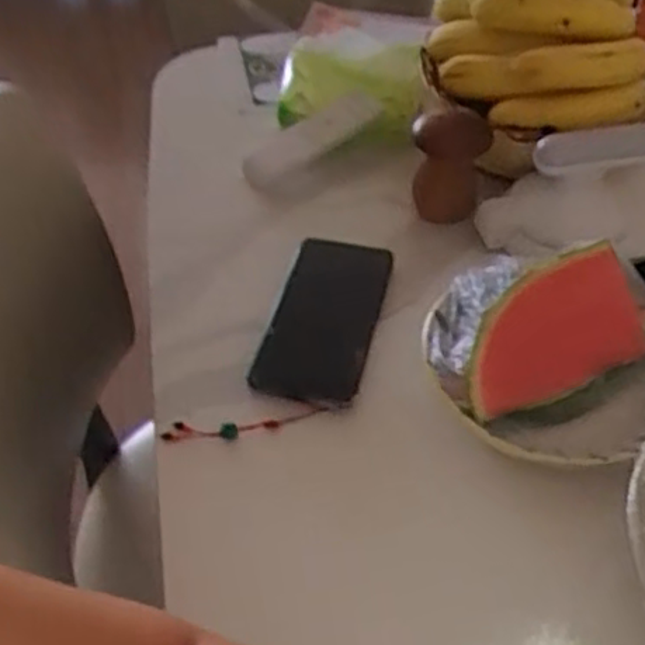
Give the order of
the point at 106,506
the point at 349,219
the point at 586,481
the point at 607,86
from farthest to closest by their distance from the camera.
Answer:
1. the point at 106,506
2. the point at 349,219
3. the point at 607,86
4. the point at 586,481

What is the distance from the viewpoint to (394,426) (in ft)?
1.73

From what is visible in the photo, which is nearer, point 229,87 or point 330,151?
point 330,151

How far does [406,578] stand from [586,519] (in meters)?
0.12

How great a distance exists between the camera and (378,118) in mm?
749

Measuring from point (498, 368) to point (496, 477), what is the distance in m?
0.07

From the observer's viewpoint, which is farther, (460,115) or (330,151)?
(330,151)

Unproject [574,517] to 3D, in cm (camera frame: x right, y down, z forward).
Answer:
(15.6, 12.1, 50.6)

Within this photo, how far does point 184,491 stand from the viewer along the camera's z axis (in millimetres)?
554

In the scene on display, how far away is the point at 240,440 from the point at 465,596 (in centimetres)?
17.8

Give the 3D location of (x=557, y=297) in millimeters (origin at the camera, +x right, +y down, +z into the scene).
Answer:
(148, -16, 521)

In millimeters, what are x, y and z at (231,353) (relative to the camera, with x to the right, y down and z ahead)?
(-65, 22, 592)

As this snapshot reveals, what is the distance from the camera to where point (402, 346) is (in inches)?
21.81

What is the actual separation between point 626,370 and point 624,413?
3.0 cm

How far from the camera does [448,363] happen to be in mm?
530

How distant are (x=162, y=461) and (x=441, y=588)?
202 mm

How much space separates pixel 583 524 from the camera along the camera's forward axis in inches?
19.90

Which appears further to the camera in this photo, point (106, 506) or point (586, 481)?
point (106, 506)

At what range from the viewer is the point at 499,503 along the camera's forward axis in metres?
0.52

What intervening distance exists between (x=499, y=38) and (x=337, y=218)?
19.1cm

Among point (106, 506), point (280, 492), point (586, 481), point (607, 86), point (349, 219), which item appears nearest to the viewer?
point (586, 481)

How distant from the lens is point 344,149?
2.430ft

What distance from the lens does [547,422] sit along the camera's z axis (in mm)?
516
